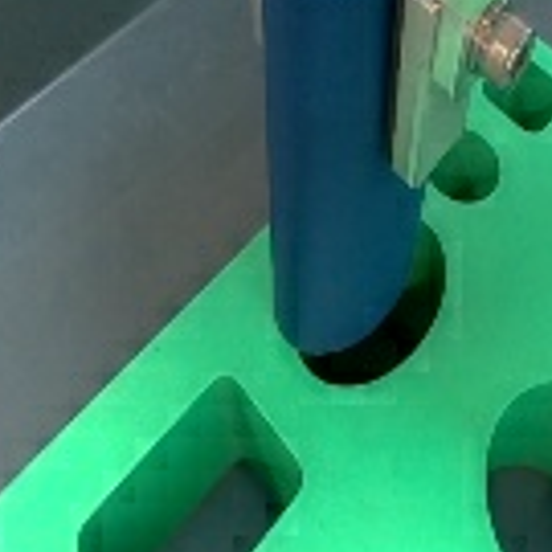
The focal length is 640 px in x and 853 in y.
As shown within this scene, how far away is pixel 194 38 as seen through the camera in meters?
0.32

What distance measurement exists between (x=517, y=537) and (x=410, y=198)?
0.371 feet

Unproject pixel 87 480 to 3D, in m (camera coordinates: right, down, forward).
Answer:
(-0.050, 0.041, 0.178)

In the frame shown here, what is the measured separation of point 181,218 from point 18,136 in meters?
0.09

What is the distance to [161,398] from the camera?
0.19 meters

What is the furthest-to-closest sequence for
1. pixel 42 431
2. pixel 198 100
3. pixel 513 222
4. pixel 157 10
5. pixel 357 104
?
pixel 157 10, pixel 198 100, pixel 42 431, pixel 513 222, pixel 357 104

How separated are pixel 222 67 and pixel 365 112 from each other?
0.20m

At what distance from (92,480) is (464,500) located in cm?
10.0

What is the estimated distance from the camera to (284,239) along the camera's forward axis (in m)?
0.16

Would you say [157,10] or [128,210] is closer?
[128,210]

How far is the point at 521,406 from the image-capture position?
0.621 feet

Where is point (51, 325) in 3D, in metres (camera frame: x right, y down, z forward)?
(-0.087, 0.014, 0.256)

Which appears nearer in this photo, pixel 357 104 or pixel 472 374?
pixel 357 104

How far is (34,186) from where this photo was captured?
0.28 metres

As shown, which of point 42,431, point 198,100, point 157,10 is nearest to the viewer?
point 42,431

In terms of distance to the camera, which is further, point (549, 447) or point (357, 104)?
point (549, 447)

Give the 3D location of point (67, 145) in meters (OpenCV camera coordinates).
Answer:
(-0.095, -0.045, 0.295)

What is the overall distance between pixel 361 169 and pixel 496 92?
14.5 cm

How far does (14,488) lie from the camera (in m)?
0.18

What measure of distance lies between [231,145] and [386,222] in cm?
15.5

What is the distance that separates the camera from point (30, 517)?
174 millimetres

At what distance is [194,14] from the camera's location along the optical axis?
13.04 inches

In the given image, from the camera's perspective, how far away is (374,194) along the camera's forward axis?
14.0 cm
